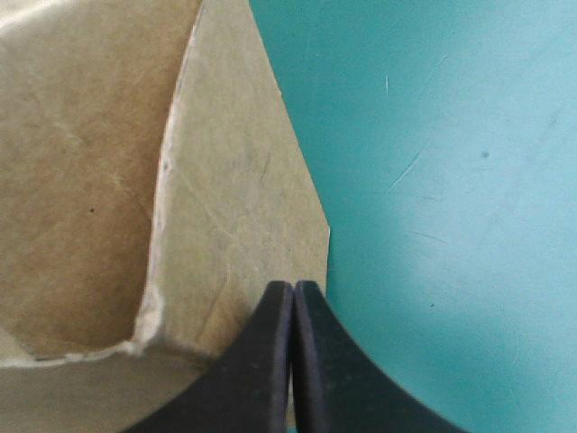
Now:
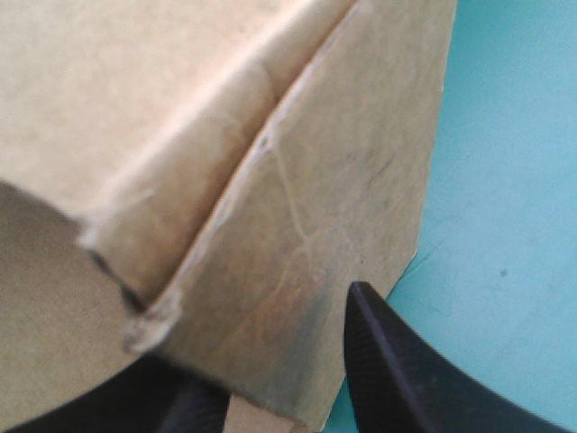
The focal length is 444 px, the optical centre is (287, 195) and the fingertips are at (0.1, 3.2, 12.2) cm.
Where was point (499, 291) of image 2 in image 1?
[483, 171]
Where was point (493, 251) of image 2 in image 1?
[474, 137]
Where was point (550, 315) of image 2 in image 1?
[531, 180]
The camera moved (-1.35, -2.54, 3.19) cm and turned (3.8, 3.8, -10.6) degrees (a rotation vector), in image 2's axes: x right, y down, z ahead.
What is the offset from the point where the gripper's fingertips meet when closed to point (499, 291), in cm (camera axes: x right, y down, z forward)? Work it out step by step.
Match in image 1: (483, 171)
Lens distortion: small
With the camera's turn undone = (483, 171) rotated by (-3.8, -3.8, 10.6) degrees = (447, 233)
Disparity in y = 233 - 291 = -58 px
Pixels from centre = 233 - 195 = 38 px
Depth = (focal length * move down - pixels from centre * move ahead) / disparity = (444 * (-2.54) - 38 * 3.19) / (-58) = (-1127.76 - 121.22) / (-58) = -1248.98 / (-58) = 21.5 cm
Right of the camera = (x - centre x) * depth / focal length = (499 - 287) * 21.5 / 444 = 10.3 cm
Down from the camera = (y - centre y) * depth / focal length = (291 - 195) * 21.5 / 444 = 4.6 cm
Offset = (right, down, depth) - fingertips = (10.3, 4.6, 21.5) - (0.1, 3.2, 12.2) = (10.2, 1.4, 9.3) cm
Between the fingers? no
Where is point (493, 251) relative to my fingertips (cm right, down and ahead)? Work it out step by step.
Match in image 1: (474, 137)
Lens distortion: small
With the camera's turn undone = (474, 137) rotated by (-3.8, -3.8, 10.6) degrees = (444, 199)
Disparity in y = 199 - 251 = -52 px
Pixels from centre = 199 - 195 = 4 px
Depth = (focal length * move down - pixels from centre * move ahead) / disparity = (444 * (-2.54) - 4 * 3.19) / (-52) = (-1127.76 - 12.76) / (-52) = -1140.52 / (-52) = 21.9 cm
Right of the camera = (x - centre x) * depth / focal length = (493 - 287) * 21.9 / 444 = 10.2 cm
Down from the camera = (y - centre y) * depth / focal length = (251 - 195) * 21.9 / 444 = 2.8 cm
Offset = (right, down, depth) - fingertips = (10.2, 2.8, 21.9) - (0.1, 3.2, 12.2) = (10.1, -0.4, 9.7) cm
Between the fingers? no
